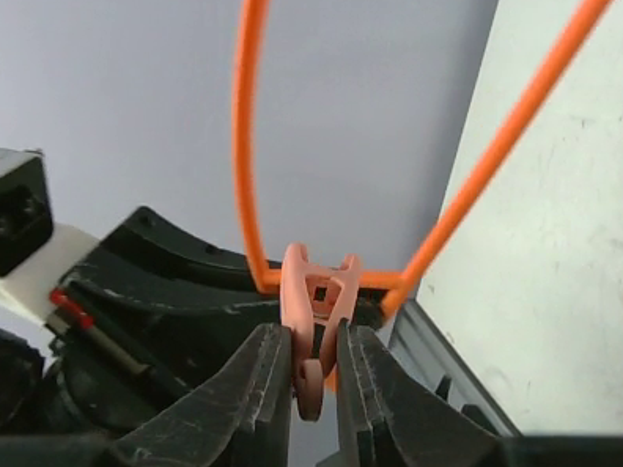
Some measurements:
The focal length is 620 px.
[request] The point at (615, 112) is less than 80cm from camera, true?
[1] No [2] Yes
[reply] 2
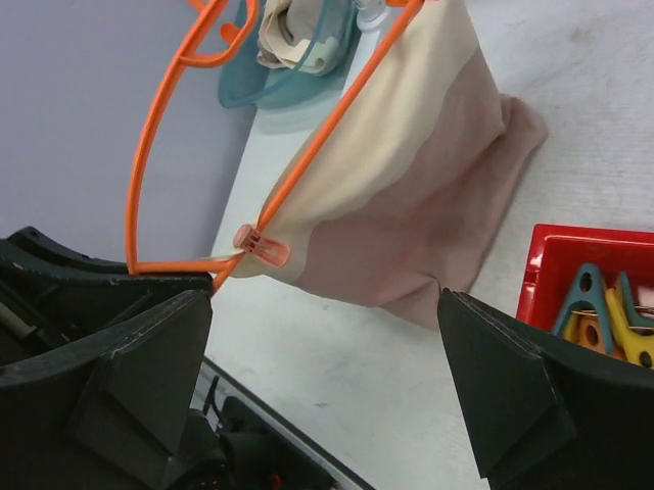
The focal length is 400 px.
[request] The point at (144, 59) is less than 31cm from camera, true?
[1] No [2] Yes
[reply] 1
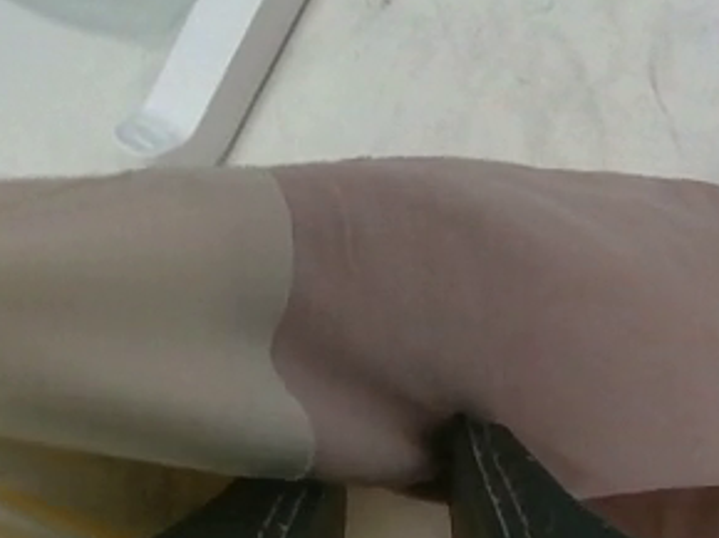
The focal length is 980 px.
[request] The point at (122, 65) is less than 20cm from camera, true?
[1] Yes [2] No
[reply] 2
